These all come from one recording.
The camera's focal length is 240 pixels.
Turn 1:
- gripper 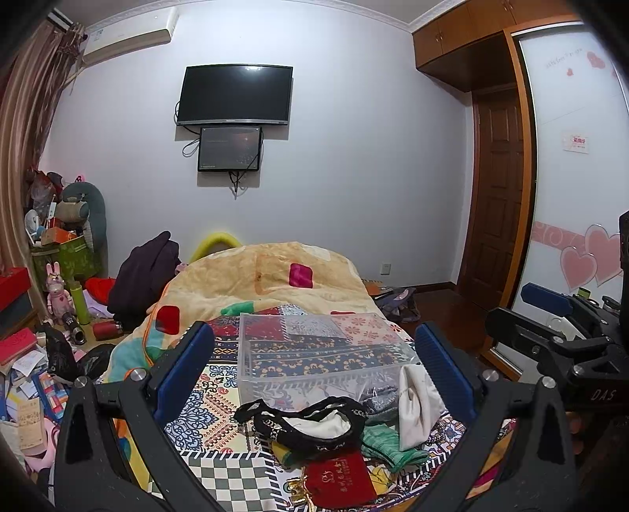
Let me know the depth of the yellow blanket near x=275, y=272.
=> Approximately 2.7 ft
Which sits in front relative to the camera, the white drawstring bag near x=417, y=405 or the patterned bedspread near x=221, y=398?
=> The white drawstring bag
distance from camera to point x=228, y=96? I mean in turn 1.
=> Approximately 4.0 ft
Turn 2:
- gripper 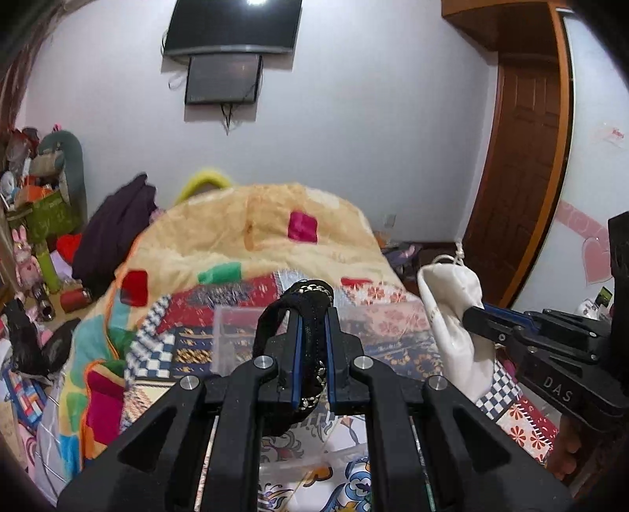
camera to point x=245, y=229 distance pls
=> Approximately 2.0 ft
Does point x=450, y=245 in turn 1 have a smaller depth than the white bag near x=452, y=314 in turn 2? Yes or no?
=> No
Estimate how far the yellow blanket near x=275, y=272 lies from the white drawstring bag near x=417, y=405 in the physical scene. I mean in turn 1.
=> Approximately 2.1 ft
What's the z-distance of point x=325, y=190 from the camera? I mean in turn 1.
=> Approximately 5.4 ft
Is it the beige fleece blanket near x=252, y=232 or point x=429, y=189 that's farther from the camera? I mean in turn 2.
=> Point x=429, y=189
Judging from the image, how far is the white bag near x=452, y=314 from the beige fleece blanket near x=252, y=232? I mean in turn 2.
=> Approximately 1.7 ft
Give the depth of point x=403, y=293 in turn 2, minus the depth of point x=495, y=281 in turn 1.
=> -3.6 ft
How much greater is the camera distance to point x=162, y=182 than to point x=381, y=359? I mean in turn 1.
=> Approximately 3.0 ft
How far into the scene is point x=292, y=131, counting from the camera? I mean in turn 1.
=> Approximately 4.8 ft
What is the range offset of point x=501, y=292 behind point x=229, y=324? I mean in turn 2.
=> Approximately 4.2 ft
